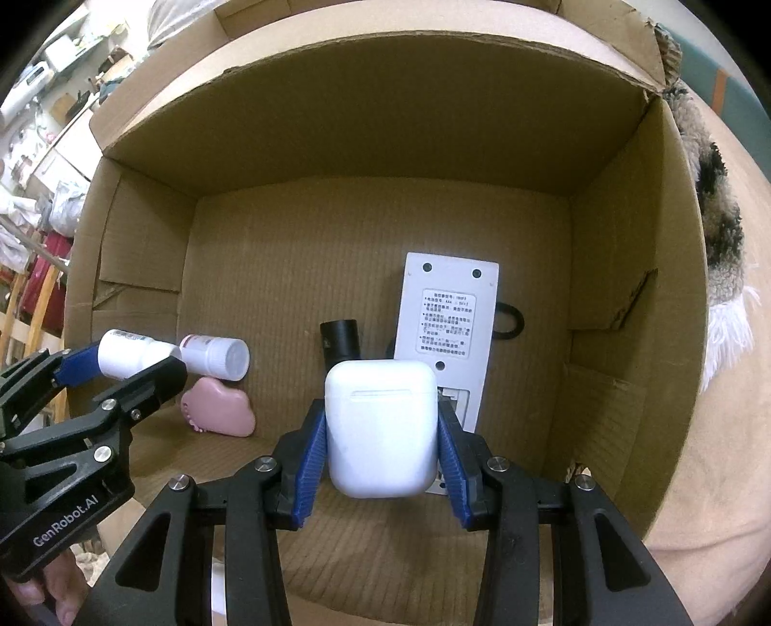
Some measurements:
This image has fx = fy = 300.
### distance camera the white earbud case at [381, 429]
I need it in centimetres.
The camera is 10.0 cm from the white earbud case at [381, 429].

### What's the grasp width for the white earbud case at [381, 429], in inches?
1.6 in

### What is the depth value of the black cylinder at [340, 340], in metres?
I'd say 0.150 m.

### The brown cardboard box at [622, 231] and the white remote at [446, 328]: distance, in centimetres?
Just about 9.2 cm.

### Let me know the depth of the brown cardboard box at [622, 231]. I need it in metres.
0.086 m, roughly.

